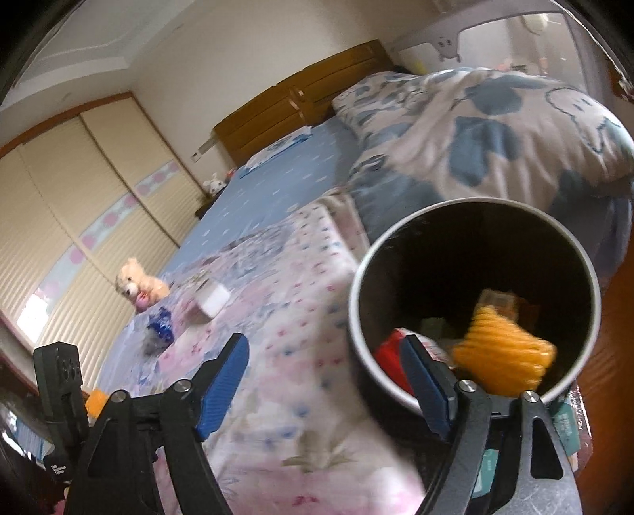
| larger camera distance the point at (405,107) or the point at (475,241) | The point at (405,107). |
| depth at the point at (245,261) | 41.4 centimeters. |
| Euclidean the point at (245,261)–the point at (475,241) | 35.3 centimeters. |
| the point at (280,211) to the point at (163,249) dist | 163.0 centimeters. |
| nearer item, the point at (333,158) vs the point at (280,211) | The point at (280,211). |
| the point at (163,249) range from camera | 179.7 centimeters. |
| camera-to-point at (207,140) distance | 205.4 centimeters. |
